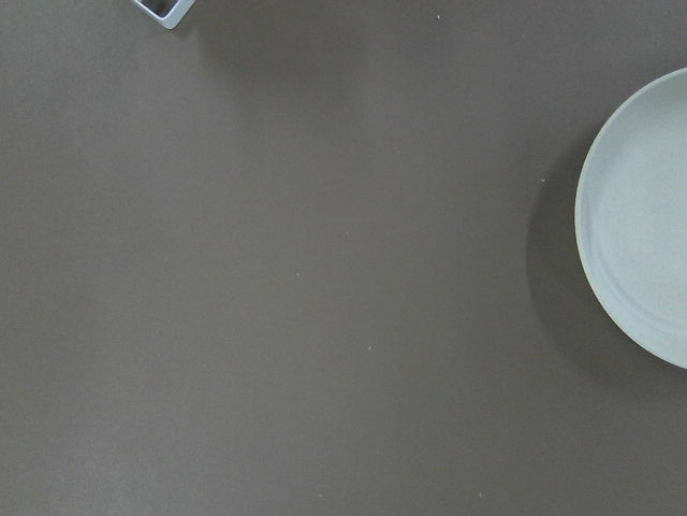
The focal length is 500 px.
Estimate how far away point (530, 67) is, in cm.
34.1
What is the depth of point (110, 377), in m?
0.34
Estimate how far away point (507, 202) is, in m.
0.34
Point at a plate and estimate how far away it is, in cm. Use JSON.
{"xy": [630, 203], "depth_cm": 33.4}
